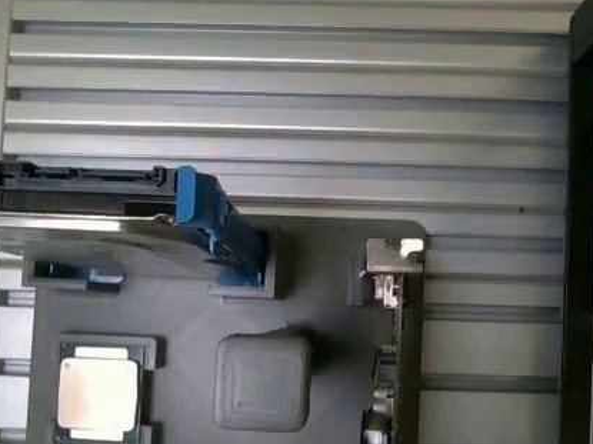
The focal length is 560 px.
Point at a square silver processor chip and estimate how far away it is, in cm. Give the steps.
Position in the image: (97, 387)
Edges: (98, 357), (98, 440)
Apparent size = 440 − 357 = 83 px
True size ≈ 4.4 cm
Distance = focal length × true size / apparent size = 560 × 4.4 / 83 = 29.7 cm
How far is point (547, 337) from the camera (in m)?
0.319
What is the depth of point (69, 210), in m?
0.166
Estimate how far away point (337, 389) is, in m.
0.313
